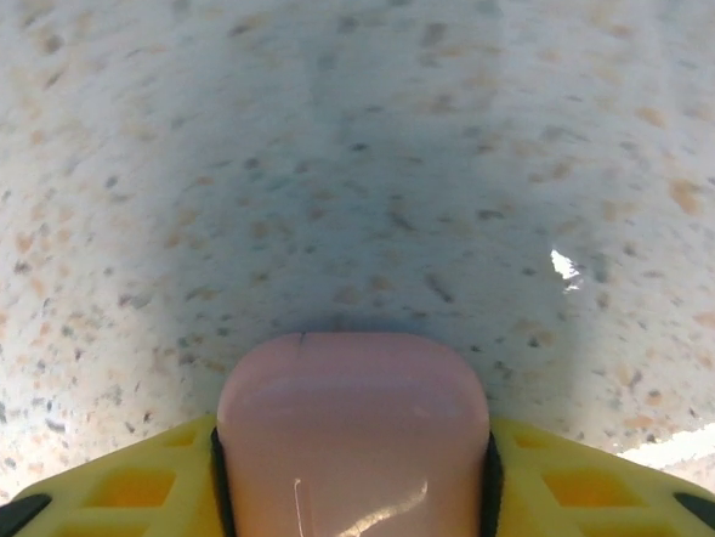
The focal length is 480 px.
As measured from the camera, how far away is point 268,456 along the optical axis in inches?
2.93

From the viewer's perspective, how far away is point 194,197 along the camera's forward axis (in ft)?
0.262

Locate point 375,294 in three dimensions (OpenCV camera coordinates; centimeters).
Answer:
(0.3, 0.5, 8.4)

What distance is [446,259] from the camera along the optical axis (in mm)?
80

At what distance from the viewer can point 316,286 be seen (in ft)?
0.275

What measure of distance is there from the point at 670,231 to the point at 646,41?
2.9cm

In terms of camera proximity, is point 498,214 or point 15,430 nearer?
point 498,214

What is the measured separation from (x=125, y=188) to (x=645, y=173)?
0.277 ft

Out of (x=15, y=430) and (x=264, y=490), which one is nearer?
(x=264, y=490)

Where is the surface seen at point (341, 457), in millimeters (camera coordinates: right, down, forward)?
(-2, 30, 74)

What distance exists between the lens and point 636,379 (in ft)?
0.279

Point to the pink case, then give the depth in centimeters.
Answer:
(351, 445), 7.4 centimeters

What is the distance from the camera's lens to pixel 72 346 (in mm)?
92

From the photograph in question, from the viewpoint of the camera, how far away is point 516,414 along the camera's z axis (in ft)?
0.295

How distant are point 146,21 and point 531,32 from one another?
0.188ft

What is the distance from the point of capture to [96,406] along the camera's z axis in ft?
0.317

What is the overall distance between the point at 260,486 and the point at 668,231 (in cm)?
7.7
